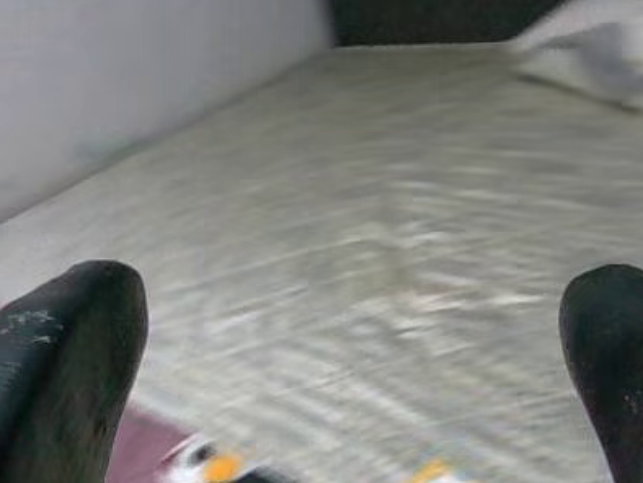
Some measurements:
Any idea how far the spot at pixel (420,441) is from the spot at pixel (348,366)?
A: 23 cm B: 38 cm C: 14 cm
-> C
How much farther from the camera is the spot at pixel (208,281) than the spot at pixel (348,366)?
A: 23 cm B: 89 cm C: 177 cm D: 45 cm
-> A
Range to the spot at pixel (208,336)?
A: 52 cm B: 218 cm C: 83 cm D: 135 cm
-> C
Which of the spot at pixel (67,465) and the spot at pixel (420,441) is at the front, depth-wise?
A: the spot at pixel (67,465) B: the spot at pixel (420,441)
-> A
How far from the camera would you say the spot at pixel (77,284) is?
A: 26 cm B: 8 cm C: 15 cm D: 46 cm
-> B
